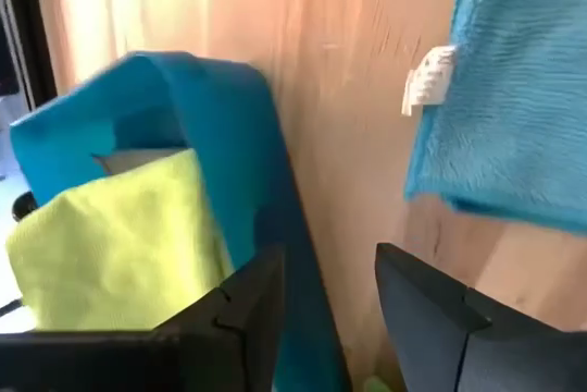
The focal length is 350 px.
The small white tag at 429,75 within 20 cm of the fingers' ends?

yes

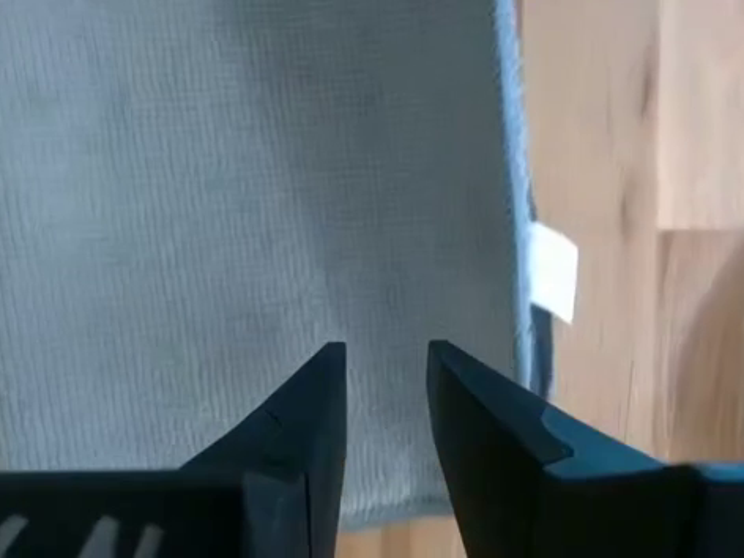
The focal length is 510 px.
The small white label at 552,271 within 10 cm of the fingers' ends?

yes

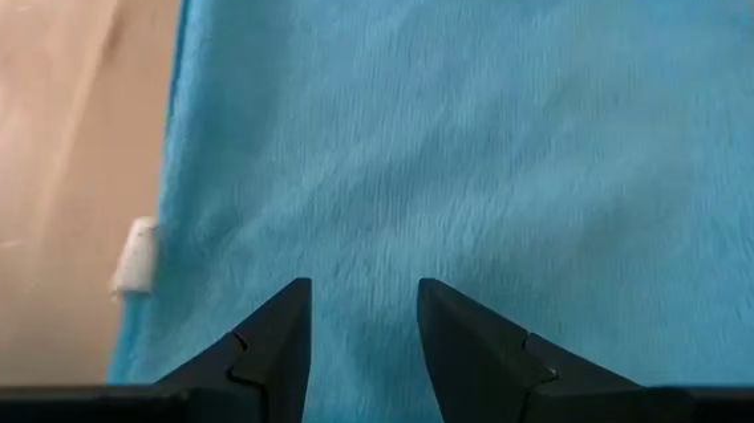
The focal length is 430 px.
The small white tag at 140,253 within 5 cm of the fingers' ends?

no

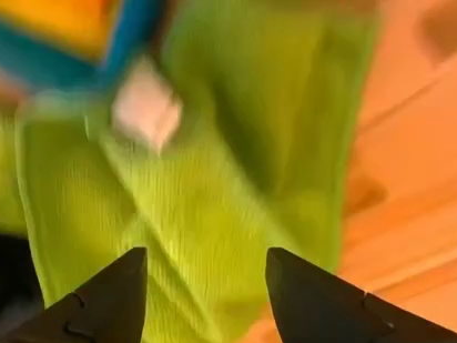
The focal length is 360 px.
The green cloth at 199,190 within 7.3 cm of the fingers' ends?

yes

